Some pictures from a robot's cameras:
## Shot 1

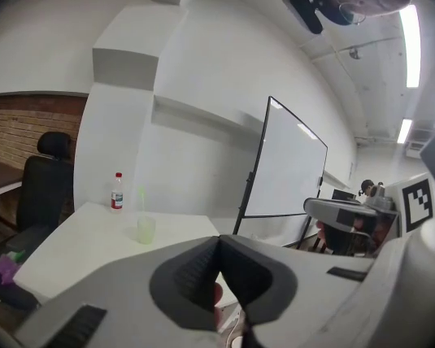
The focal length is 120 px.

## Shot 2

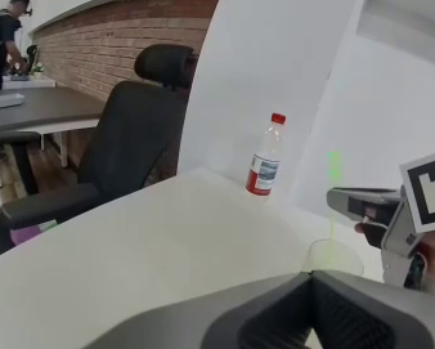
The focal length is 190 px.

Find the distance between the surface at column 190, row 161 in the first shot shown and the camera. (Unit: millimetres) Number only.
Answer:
868
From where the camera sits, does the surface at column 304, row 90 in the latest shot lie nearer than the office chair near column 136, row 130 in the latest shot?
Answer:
yes
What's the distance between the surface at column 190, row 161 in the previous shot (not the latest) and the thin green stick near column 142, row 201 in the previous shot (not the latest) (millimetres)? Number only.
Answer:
443
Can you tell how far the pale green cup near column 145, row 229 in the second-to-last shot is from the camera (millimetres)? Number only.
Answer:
424
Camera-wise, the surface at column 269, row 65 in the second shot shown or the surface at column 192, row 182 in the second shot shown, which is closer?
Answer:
surface at column 269, row 65 in the second shot shown
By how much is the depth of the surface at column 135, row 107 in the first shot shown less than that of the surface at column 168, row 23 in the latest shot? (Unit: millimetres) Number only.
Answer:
351
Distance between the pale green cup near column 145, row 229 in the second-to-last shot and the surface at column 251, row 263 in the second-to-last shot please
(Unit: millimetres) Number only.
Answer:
503
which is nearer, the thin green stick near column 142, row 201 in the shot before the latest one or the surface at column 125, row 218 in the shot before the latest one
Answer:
surface at column 125, row 218 in the shot before the latest one
